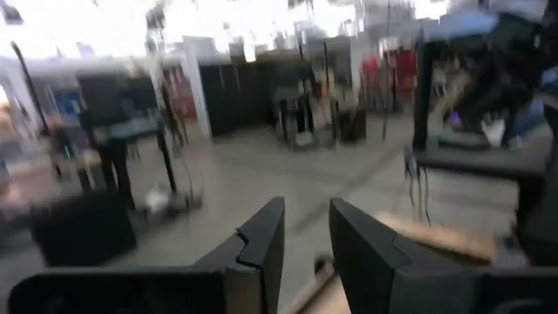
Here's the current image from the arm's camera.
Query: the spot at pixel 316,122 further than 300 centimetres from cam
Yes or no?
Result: yes
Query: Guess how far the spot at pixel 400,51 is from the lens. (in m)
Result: 4.397 metres
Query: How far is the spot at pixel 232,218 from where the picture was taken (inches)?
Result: 109.0 inches
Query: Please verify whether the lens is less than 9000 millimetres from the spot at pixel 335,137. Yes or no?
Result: yes
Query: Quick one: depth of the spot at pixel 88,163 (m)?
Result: 2.465 metres
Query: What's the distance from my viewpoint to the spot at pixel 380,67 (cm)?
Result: 453.7 centimetres
